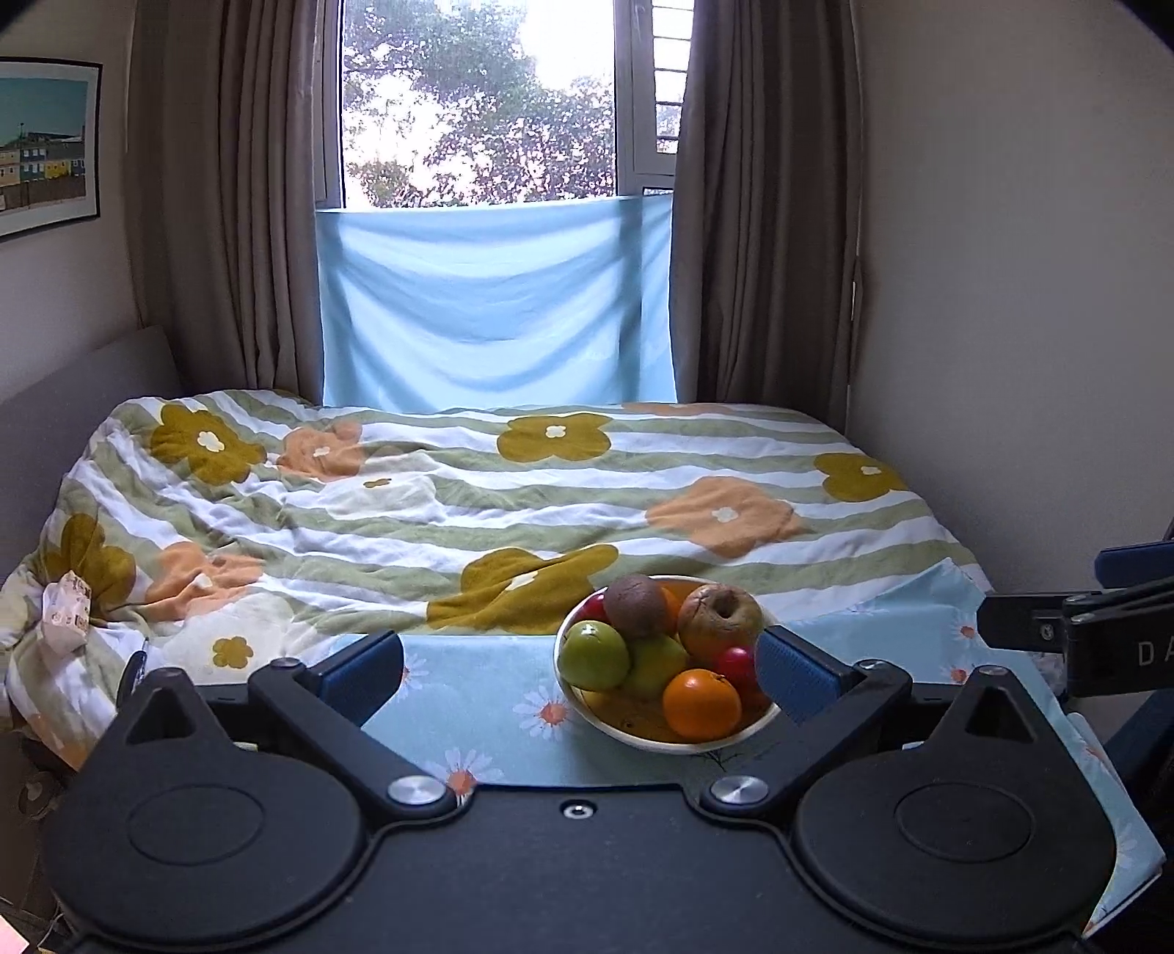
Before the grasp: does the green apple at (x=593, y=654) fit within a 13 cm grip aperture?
yep

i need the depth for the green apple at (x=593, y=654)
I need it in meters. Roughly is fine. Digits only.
0.39

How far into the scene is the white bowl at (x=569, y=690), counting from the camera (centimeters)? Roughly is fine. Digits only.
39

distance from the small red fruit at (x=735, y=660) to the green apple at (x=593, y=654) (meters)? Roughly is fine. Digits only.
0.11

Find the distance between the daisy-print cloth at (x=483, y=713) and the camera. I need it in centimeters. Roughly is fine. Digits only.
42

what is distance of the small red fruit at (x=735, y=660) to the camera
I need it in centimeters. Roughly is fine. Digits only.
39

